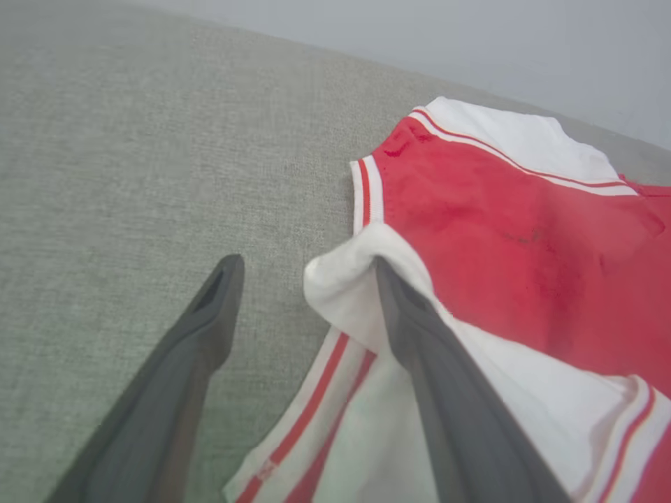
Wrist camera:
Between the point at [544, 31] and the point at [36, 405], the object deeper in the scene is the point at [544, 31].
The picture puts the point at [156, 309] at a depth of 12.4cm.
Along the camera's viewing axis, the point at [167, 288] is 12.9cm out.
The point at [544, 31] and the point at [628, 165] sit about 25.7cm from each other.
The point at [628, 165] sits 31.0cm from the camera.
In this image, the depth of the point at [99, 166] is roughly 15.1cm.
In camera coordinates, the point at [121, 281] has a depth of 12.5cm.
